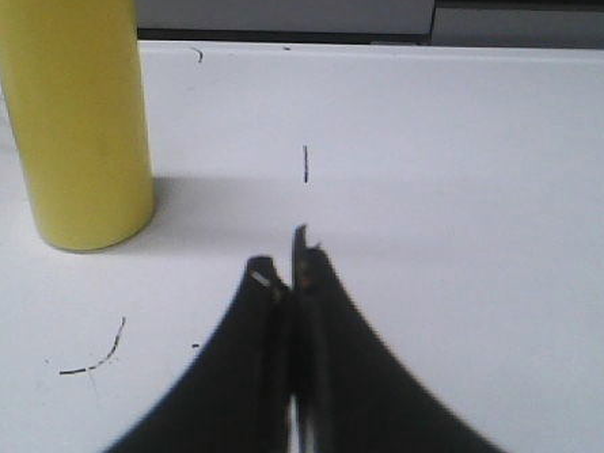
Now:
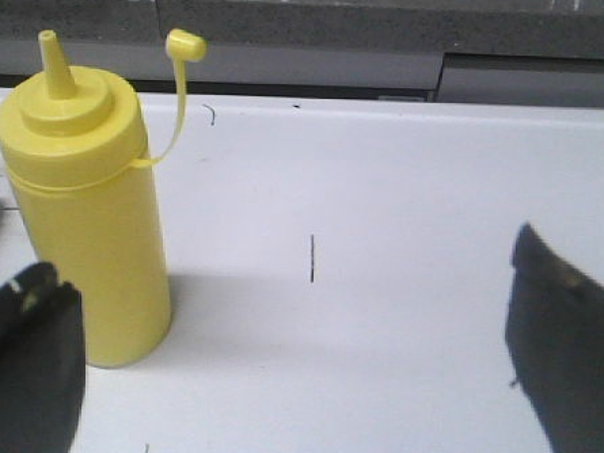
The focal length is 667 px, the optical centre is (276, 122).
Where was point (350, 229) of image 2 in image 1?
[345, 141]
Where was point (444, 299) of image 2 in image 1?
[447, 195]
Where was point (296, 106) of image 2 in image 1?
[287, 48]
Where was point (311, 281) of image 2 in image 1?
[305, 182]
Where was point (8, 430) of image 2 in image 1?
on the gripper
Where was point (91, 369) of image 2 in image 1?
[59, 252]
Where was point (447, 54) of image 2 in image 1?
out of view
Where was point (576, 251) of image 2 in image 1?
[584, 157]
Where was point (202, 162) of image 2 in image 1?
[189, 90]
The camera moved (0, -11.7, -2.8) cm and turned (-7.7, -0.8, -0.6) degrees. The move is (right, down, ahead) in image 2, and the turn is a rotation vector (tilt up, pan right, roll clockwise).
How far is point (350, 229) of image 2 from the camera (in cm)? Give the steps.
Same point in image 1: (345, 141)
Lens distortion: small
With the camera's turn undone = (345, 141) rotated by (7.7, 0.8, 0.6) degrees = (355, 52)
Parallax in y = 52 - 229 = -177 px
Pixels from centre = 52 - 122 = -70 px
Depth = (focal length * move down - pixels from centre * move ahead) / parallax = (667 * (-11.7) - (-70) * (-2.8)) / (-177) = (-7803.9 - 196) / (-177) = -7999.9 / (-177) = 45.2 cm
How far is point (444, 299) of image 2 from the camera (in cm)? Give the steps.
Same point in image 1: (447, 195)
Lens distortion: small
With the camera's turn undone = (447, 195) rotated by (7.7, 0.8, 0.6) degrees = (456, 107)
Parallax in y = 107 - 299 = -192 px
Pixels from centre = 107 - 122 = -15 px
Depth = (focal length * move down - pixels from centre * move ahead) / parallax = (667 * (-11.7) - (-15) * (-2.8)) / (-192) = (-7803.9 - 42) / (-192) = -7845.9 / (-192) = 40.9 cm
